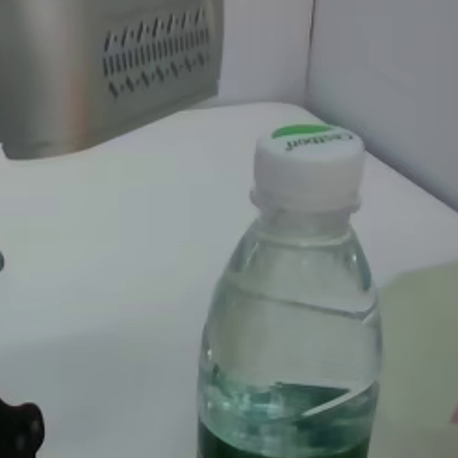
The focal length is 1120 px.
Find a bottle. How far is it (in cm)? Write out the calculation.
Pixel: (293, 334)
Opposite edges: (201, 369), (376, 387)
Size in the image = √((376 − 201)² + (387 − 369)²) = 176 px
Real size ≈ 5.6 cm
Distance = focal length × real size / size in the image = 1120 × 5.6 / 176 = 35.6 cm
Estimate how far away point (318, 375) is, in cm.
35.1
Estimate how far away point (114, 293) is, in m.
0.642
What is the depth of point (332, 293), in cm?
34.3
